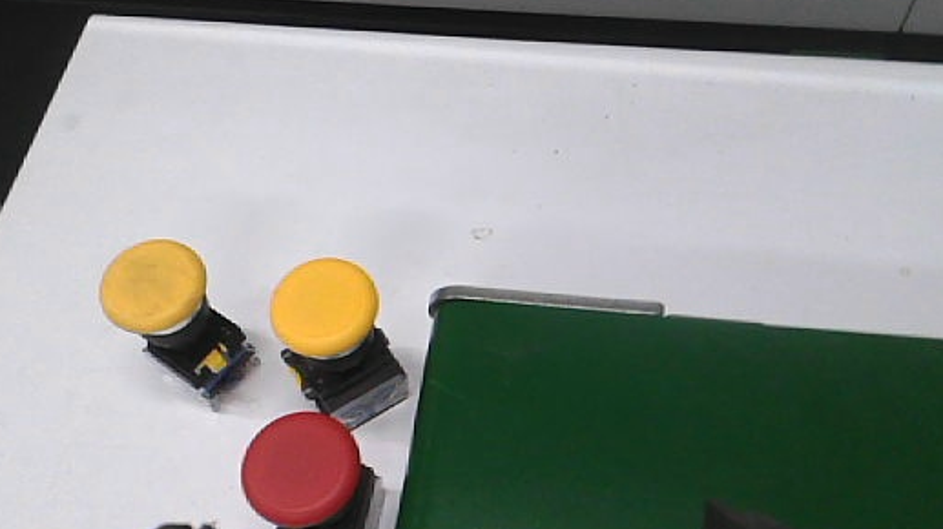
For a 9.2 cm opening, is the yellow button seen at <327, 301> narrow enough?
yes
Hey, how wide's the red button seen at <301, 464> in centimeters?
I'd say 3.7 cm.
